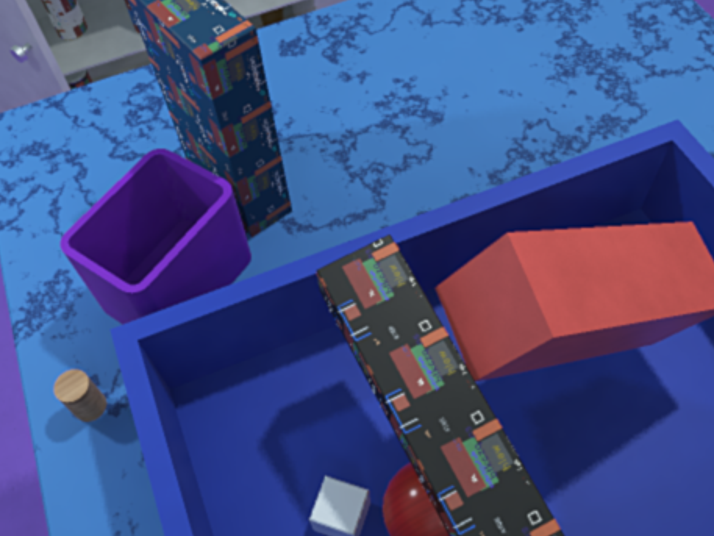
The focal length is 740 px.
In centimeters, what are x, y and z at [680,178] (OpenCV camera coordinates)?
(20.8, -5.7, 48.7)

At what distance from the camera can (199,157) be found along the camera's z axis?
21.13 inches

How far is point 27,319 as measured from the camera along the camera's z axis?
1.699ft

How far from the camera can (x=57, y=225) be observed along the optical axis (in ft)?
1.84

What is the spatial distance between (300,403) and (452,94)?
293mm

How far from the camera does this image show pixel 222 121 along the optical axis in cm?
44.5

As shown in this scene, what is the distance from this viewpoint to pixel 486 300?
1.167 ft

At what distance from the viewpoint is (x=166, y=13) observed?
1.391 ft

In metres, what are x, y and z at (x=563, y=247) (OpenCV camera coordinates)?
(0.098, -0.010, 0.358)

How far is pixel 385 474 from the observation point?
0.45 metres

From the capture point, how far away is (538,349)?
0.34 metres

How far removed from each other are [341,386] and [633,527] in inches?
7.43

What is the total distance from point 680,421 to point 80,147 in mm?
488

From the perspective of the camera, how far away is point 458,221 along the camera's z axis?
0.46m

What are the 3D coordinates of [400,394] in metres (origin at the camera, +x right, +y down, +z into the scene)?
(0.021, 0.061, 0.358)
